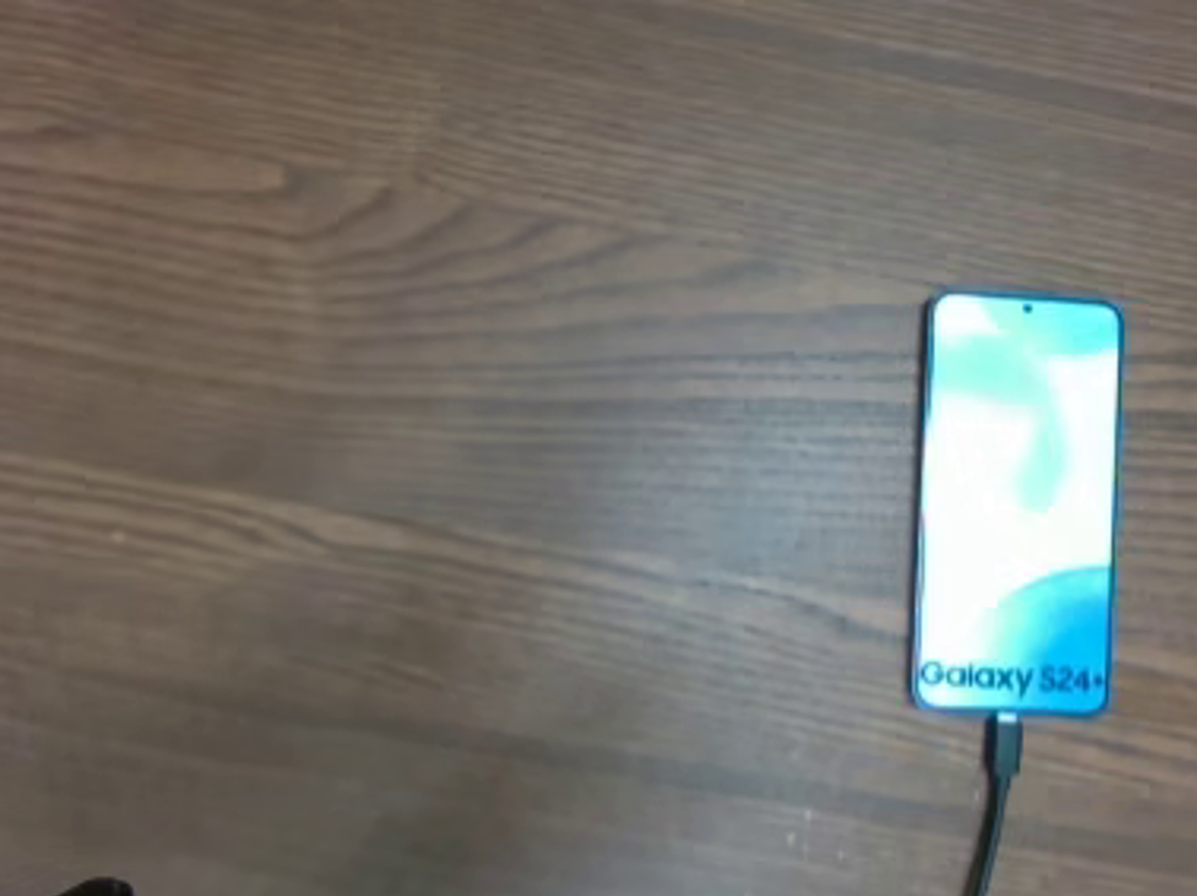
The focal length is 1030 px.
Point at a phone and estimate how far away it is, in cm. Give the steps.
Position in the image: (1018, 457)
Endpoints: (1010, 711), (1024, 297)
Size in pixels = √((1024 − 1010)² + (711 − 297)²) = 414 px
Real size ≈ 15.5 cm
Distance = focal length × real size / size in pixels = 1030 × 15.5 / 414 = 38.6 cm
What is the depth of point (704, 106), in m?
0.388
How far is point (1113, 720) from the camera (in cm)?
39.2
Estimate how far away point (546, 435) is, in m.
0.381
